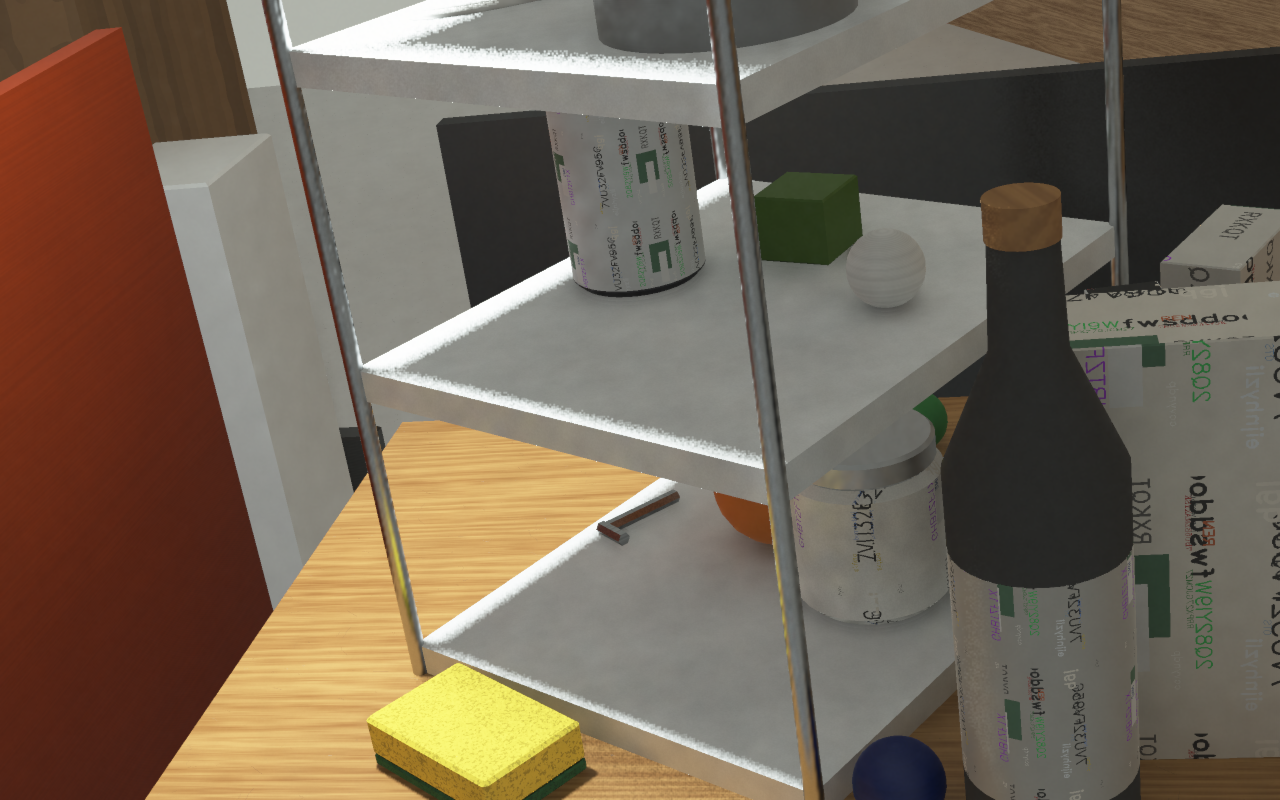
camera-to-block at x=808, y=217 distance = 0.96 metres.
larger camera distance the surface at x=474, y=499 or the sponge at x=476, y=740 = The surface at x=474, y=499.
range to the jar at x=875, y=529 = 0.92 metres.
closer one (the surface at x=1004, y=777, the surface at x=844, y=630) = The surface at x=1004, y=777.
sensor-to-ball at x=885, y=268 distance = 0.88 metres.
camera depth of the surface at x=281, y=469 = 2.20 metres.
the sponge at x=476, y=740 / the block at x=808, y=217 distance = 0.32 metres.
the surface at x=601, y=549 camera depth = 1.06 metres.
